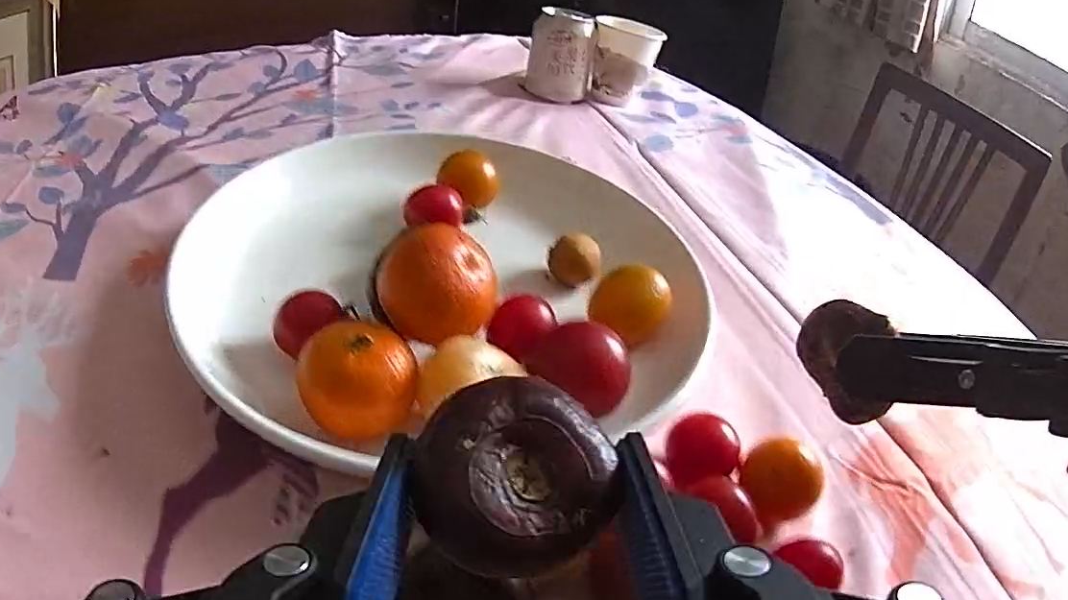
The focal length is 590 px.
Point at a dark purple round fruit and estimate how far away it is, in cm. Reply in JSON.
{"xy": [514, 475], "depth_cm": 10.6}
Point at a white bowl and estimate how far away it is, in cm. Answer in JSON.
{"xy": [216, 346], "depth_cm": 22.4}
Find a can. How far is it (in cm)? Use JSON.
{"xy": [567, 67], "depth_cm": 55.1}
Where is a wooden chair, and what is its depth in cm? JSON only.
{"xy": [946, 163], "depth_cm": 78.1}
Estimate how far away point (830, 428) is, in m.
0.260
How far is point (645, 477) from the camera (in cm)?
10.3
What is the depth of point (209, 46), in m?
1.025
